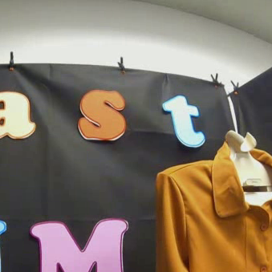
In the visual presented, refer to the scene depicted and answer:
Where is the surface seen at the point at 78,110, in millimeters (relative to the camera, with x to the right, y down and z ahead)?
(-227, -124, 1065)

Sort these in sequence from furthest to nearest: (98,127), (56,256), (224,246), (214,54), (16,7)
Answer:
(214,54) → (16,7) → (98,127) → (56,256) → (224,246)

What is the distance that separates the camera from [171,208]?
45.3 centimetres

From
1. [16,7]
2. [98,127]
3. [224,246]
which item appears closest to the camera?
[224,246]

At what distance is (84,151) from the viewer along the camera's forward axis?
39.18 inches

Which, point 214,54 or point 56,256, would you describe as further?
point 214,54

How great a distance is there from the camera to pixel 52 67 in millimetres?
1114

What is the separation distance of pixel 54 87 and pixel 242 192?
88.2 centimetres

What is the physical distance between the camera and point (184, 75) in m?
1.431

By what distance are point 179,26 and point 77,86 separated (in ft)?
3.553

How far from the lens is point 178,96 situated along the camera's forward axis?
130.6 cm

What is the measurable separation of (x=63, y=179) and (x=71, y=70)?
58.1cm

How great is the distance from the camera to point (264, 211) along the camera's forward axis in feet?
1.546

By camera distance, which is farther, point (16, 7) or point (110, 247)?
point (16, 7)

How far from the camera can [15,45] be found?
1166mm

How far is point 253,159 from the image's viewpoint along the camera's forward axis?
1.859 feet

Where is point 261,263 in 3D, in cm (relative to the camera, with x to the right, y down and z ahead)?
(28.1, 26.4, 43.8)

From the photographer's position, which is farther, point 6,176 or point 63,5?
point 63,5

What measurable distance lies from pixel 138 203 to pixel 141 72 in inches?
28.71

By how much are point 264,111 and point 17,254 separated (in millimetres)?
1361

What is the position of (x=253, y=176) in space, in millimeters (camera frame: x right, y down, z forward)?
(264, 84, 538)

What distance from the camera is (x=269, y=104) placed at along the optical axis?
4.090 feet

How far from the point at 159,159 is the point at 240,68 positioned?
1.160 meters
